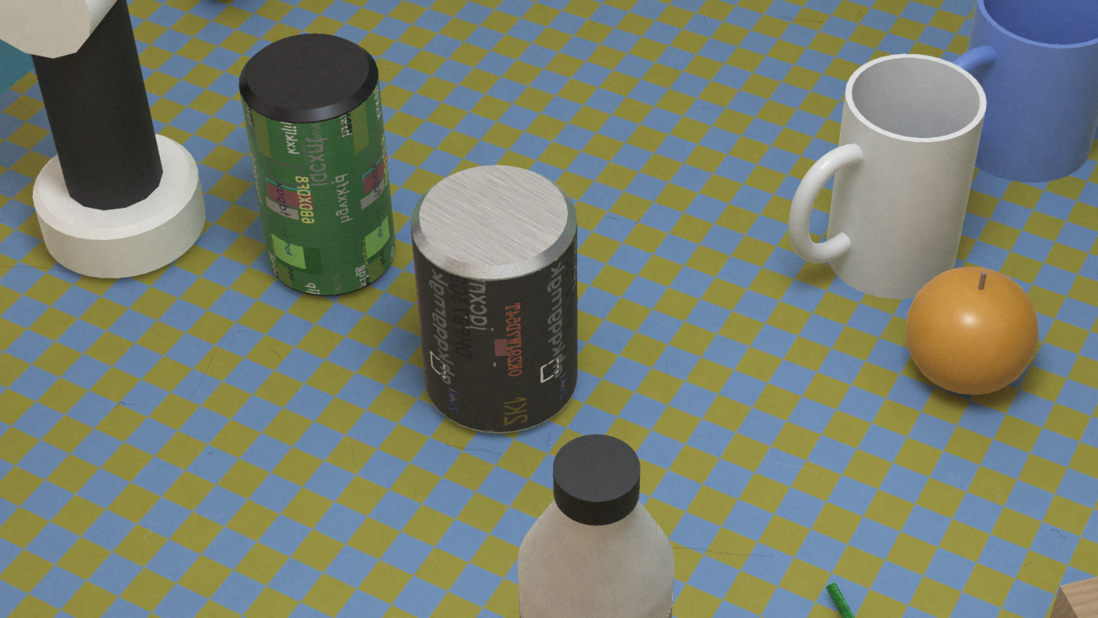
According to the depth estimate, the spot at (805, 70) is 106.7 centimeters from the camera.
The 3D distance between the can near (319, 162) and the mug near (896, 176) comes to 27.3 centimeters.
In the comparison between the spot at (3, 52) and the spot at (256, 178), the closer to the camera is the spot at (256, 178).
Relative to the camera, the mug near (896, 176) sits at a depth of 88.0 centimeters.
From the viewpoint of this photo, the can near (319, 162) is 87.5 centimeters away.
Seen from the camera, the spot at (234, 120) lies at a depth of 104.3 centimeters.
